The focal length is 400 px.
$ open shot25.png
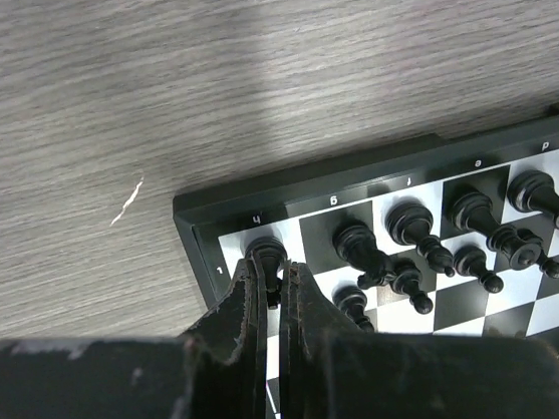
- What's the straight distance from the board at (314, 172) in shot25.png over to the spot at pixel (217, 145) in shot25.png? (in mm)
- 39mm.
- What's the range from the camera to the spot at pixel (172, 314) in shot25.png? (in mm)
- 191mm.
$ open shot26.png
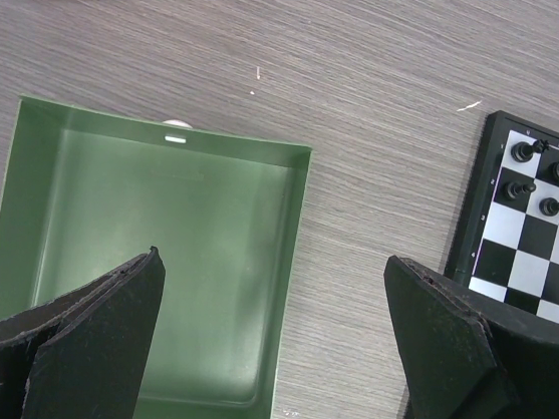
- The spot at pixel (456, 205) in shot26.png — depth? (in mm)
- 333mm.
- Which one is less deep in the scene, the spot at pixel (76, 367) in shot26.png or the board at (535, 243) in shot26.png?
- The spot at pixel (76, 367) in shot26.png.
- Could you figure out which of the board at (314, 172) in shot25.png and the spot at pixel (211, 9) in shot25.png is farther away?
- The board at (314, 172) in shot25.png.
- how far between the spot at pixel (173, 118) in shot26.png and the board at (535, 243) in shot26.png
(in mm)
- 312mm.
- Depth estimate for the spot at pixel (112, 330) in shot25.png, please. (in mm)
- 189mm.
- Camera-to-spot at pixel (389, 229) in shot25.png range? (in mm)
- 165mm.
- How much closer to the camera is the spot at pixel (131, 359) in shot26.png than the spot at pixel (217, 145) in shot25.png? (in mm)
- 36mm.
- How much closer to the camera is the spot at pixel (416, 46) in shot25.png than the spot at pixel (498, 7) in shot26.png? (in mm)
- 203mm.
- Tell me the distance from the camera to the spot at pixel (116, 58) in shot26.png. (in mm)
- 310mm.
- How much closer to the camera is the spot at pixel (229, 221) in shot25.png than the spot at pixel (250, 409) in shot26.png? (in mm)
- 136mm.
